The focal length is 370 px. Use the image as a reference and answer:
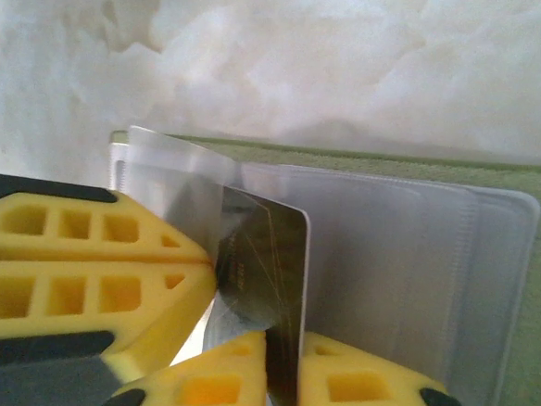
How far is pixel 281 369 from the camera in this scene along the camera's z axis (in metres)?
0.084

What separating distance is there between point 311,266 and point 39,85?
18.6 centimetres

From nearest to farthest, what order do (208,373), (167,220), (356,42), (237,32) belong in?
(208,373)
(356,42)
(237,32)
(167,220)

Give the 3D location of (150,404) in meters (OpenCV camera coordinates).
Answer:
(-0.020, 0.033, 0.059)

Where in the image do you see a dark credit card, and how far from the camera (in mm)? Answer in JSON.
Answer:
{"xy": [267, 266], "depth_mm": 90}

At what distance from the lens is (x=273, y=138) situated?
4.30 inches

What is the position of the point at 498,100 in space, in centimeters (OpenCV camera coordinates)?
(4.7, -2.1, 7.4)

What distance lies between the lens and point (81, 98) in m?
0.174

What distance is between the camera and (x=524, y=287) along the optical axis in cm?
7.2

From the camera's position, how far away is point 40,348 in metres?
0.076

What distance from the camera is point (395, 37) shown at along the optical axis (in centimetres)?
8.5

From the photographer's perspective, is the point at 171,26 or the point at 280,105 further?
the point at 171,26

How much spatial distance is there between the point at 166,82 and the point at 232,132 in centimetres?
3.8

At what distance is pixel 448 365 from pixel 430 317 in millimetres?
11

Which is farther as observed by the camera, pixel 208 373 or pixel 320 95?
pixel 320 95

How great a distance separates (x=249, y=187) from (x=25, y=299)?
0.066 m

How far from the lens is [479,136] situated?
0.251ft

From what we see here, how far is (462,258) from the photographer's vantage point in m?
0.080
